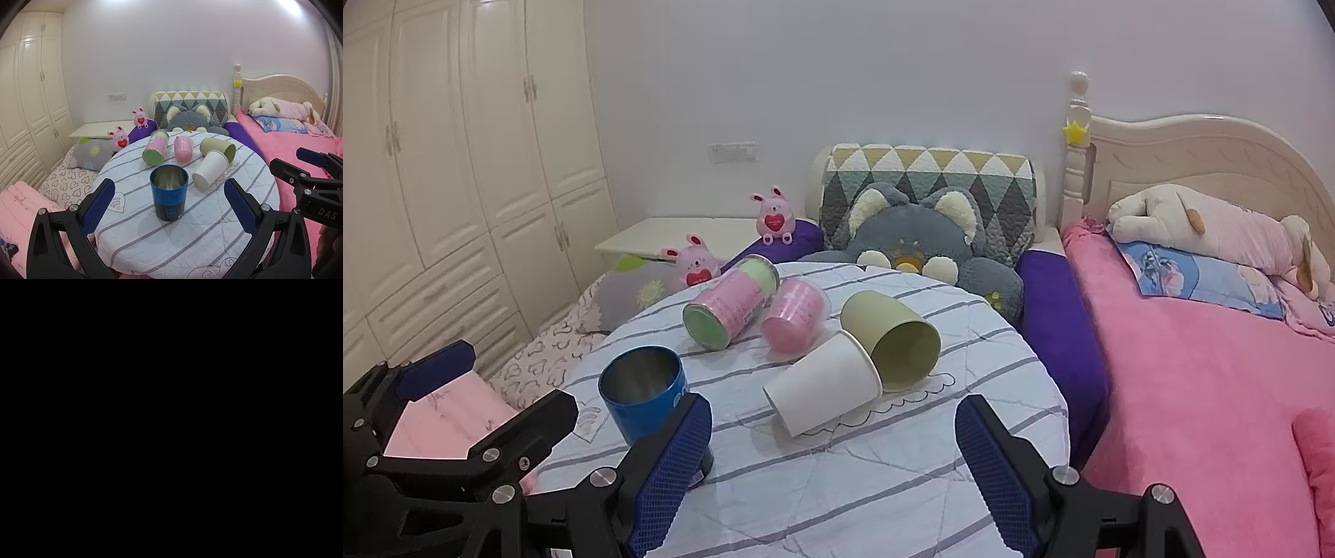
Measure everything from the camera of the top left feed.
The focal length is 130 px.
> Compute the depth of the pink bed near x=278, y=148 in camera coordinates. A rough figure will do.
25 inches.
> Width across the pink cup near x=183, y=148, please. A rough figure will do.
The pink cup near x=183, y=148: about 2 inches.
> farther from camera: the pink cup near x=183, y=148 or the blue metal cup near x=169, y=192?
The pink cup lies farther out.
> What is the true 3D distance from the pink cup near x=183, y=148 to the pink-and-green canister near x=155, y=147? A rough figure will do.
roughly 3 inches
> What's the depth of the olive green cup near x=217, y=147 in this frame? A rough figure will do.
Maybe 14 inches.
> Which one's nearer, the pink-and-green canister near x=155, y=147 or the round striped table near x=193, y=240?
It's the round striped table.
